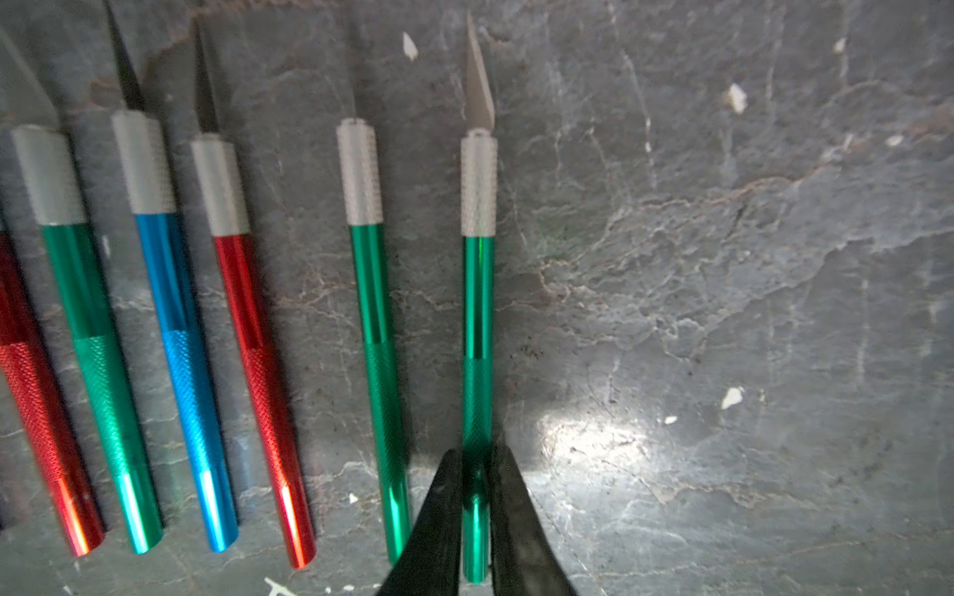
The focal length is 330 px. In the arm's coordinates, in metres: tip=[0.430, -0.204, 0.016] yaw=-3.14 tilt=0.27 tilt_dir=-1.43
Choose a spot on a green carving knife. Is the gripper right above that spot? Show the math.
Green carving knife: at (479, 309)
Going straight down, the gripper lands at: (476, 474)
Error right in the picture: about 0.001 m
Error up in the picture: about 0.047 m
Picture right, in the arm's axes = (cos(yaw), sin(yaw)) = (cos(-3.14), sin(-3.14)) = (-1.000, -0.002)
Picture up, in the arm's axes = (-sin(yaw), cos(yaw)) = (0.002, -1.000)
Move = error right * picture right + error up * picture up = 0.001 * (-1.000, -0.002) + 0.047 * (0.002, -1.000) = (-0.001, -0.047) m
New position = tip + move = (0.430, -0.204) + (-0.001, -0.047) = (0.429, -0.251) m
Distance to move = sqrt((-0.001)^2 + (-0.047)^2) = 0.047 m
Lined up (within 0.02 m)? 0.047 >= 0.02, so no
